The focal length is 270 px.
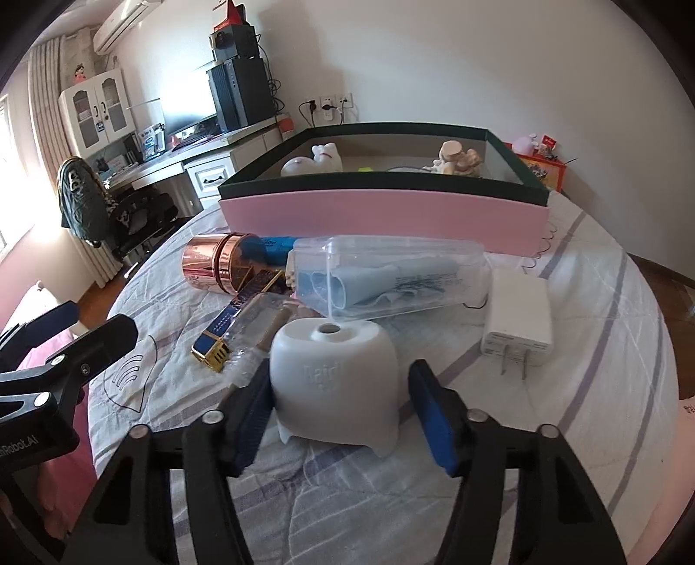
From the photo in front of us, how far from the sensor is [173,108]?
1.102m

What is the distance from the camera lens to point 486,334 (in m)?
0.121

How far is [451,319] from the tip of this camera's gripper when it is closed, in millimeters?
68

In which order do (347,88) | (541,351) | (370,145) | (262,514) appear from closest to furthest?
(262,514), (541,351), (370,145), (347,88)

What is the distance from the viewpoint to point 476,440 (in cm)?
6.3

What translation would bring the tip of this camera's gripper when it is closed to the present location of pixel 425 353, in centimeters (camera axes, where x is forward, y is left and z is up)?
(0.4, -4.2, 0.7)

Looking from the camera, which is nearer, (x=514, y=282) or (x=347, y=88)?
(x=514, y=282)

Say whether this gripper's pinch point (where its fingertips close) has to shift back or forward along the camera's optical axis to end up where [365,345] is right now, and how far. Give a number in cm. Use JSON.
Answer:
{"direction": "back", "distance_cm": 3.9}

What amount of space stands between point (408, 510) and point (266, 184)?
0.232 meters

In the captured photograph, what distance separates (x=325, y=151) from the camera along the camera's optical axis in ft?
0.848

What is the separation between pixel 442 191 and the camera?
16.6cm

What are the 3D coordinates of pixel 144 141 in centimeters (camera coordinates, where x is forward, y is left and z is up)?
(143.1, 159.3, 125.2)

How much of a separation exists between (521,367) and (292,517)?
0.131 metres

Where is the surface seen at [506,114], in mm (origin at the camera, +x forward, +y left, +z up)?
(878, -789, 877)

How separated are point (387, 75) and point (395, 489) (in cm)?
142.6

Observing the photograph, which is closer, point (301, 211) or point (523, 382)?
point (523, 382)

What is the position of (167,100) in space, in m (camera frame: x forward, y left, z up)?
(1.061, 1.105, 1.246)

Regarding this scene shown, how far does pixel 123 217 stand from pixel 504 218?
182.4 centimetres

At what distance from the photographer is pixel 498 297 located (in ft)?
0.419

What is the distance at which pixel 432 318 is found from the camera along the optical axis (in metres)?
0.149

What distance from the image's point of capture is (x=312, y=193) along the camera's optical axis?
193 mm

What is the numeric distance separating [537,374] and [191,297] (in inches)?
9.49

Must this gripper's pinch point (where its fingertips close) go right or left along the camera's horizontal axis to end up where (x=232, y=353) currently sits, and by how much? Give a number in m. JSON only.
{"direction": "left", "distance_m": 0.064}

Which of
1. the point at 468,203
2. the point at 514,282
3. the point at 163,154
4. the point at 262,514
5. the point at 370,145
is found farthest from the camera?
the point at 163,154

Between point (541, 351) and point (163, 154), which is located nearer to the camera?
point (541, 351)

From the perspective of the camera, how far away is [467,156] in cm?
18.7

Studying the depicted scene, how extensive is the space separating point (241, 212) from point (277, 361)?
0.176 meters
